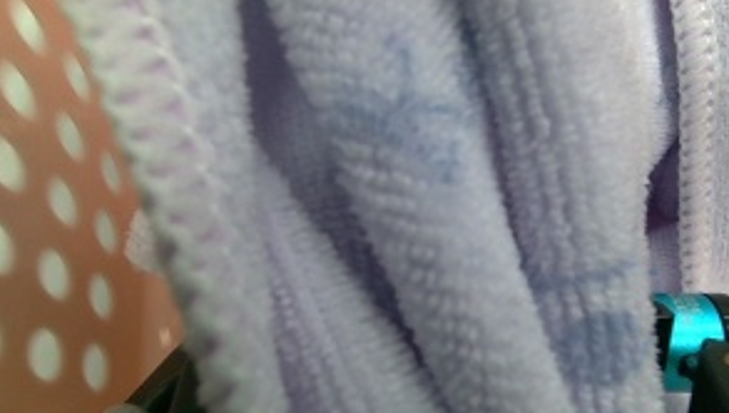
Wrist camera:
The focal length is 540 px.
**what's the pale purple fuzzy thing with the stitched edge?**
a towel or cloth

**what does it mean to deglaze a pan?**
loosening browned bits with liquid

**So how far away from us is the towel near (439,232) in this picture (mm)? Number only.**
59

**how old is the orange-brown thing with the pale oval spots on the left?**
can't tell from a photo

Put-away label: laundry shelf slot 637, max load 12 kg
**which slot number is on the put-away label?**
slot 637

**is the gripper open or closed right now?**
It looks open, with the dark parts at the bottom left and right well apart.

